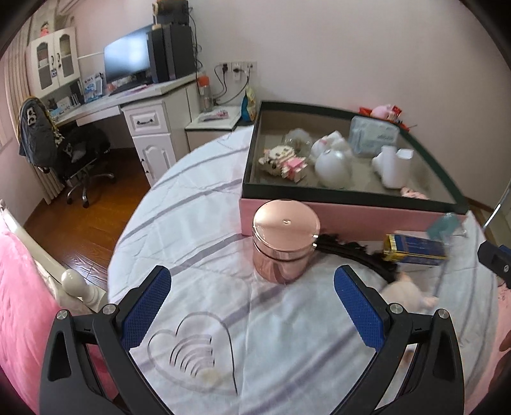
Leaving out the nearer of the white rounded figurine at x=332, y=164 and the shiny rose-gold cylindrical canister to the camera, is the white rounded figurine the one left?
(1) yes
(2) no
1
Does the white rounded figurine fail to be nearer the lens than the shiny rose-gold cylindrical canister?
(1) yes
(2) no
1
